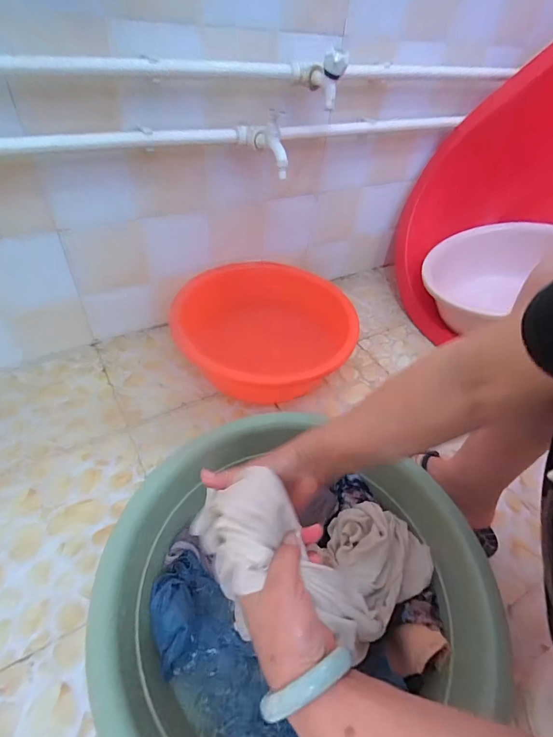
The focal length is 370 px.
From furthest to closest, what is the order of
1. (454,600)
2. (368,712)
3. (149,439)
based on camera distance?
(149,439) > (454,600) > (368,712)

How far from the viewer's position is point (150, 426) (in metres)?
0.740

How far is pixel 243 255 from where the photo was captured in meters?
1.008

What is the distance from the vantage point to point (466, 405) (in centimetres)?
33.4

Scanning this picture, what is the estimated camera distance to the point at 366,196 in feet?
3.284

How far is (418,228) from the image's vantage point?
106.5 centimetres

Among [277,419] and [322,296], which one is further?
[322,296]

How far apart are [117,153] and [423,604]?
31.05 inches

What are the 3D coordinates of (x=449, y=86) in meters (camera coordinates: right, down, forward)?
(0.384, -0.627, 0.830)

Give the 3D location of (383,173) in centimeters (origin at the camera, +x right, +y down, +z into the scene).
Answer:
(27.4, -50.0, 96.0)

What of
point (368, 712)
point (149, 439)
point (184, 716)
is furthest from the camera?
point (149, 439)

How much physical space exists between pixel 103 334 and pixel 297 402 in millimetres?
484

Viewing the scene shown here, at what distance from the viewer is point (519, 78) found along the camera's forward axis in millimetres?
792

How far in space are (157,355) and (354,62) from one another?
0.691 metres

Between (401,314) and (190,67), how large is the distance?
2.501ft

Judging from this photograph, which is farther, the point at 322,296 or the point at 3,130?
the point at 322,296

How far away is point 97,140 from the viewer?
0.559m

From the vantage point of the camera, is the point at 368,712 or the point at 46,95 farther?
the point at 46,95

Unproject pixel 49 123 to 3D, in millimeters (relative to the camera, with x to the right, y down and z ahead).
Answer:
(-363, -392, 599)

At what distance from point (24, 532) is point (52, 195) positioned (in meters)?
0.542

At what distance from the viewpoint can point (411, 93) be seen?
0.804 meters

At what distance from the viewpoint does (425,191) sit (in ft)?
3.309

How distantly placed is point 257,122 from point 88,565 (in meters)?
0.812
